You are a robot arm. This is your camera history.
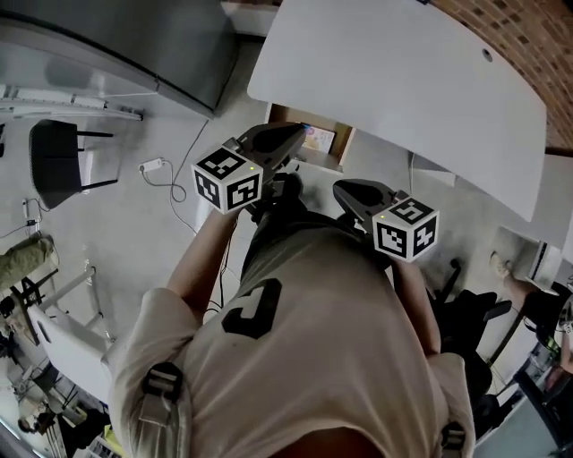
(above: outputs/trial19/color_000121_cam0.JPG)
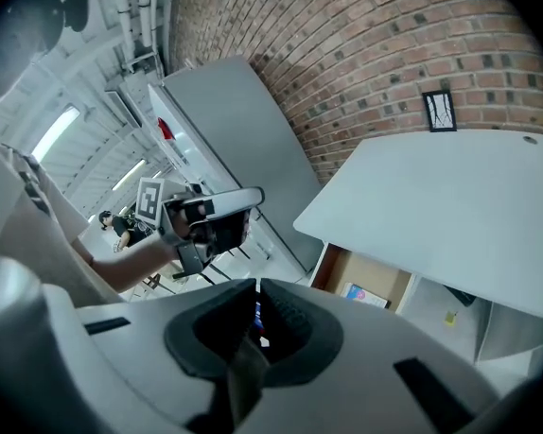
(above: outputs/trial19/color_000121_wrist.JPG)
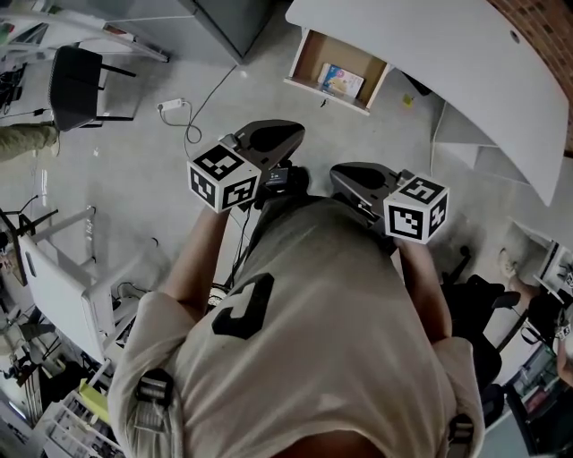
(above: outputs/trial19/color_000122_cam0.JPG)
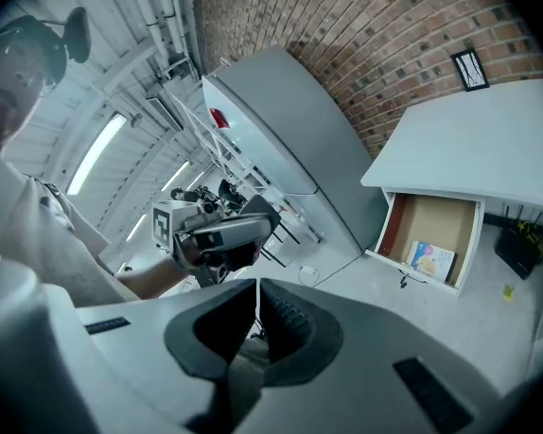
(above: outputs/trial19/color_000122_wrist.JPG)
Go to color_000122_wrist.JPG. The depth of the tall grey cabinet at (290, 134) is 67.6 cm.
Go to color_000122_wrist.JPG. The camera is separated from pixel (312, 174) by 75.1 cm.
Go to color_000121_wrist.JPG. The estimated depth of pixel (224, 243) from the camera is 22.1 cm.
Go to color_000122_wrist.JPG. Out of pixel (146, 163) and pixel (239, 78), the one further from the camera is pixel (146, 163).
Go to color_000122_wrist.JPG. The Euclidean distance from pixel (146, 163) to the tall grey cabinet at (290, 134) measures 343.3 cm.
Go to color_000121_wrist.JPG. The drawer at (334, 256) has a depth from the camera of 53.1 cm.
